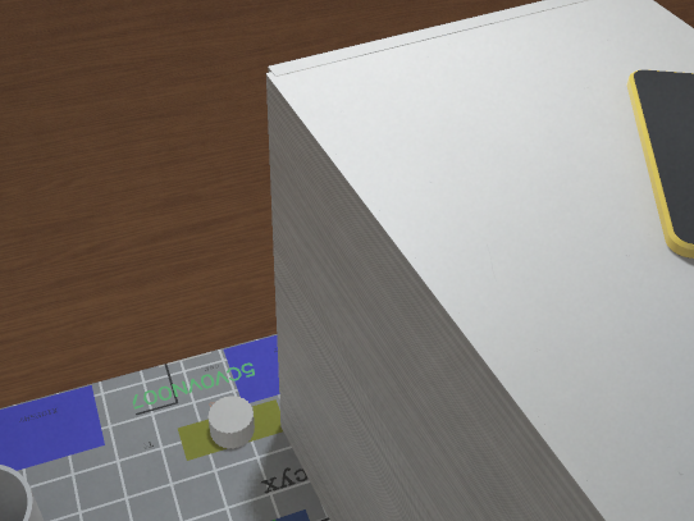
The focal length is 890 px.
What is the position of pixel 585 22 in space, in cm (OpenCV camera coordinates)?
(14.7, -14.7, 54.3)

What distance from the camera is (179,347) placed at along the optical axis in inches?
68.55

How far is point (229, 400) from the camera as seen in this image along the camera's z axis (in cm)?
72.6

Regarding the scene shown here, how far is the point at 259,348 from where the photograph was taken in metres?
0.792

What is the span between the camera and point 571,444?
327 mm

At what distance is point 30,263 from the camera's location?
6.203 feet

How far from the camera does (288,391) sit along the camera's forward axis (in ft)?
2.205

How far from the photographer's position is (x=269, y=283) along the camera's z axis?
1868mm

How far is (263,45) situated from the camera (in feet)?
8.259

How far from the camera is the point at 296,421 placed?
680 mm

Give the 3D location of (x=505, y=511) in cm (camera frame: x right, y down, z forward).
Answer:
(6.8, 10.7, 38.0)

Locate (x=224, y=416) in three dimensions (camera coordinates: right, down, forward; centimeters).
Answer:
(-9.7, 12.5, 71.4)
